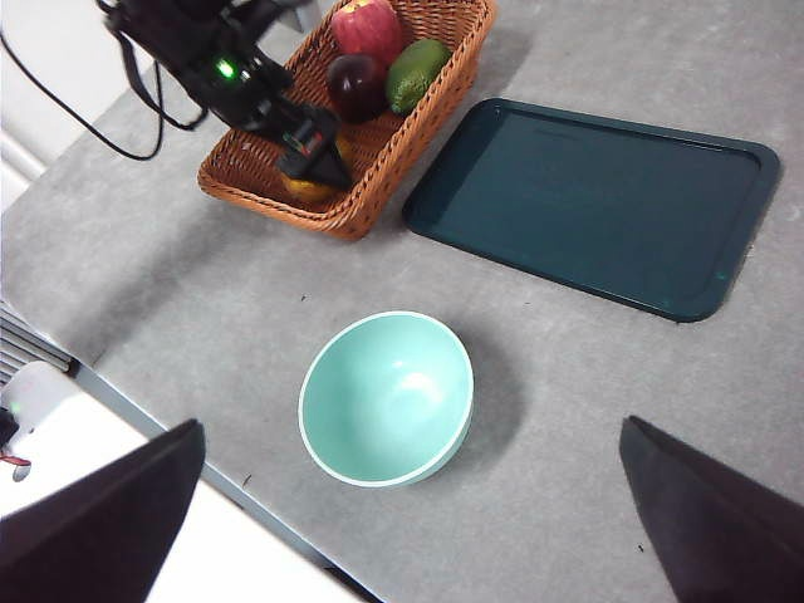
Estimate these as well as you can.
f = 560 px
1. If the gripper wants to line up with the bowl at x=386, y=390, which way should it move laterally?
Left.
2. How do I get the dark teal tray at x=635, y=214 to the location of the bowl at x=386, y=390? Answer in camera directions: left/right, up/down, forward/back. A rough figure will do.
Left 19 centimetres; down 13 centimetres; back 1 centimetre.
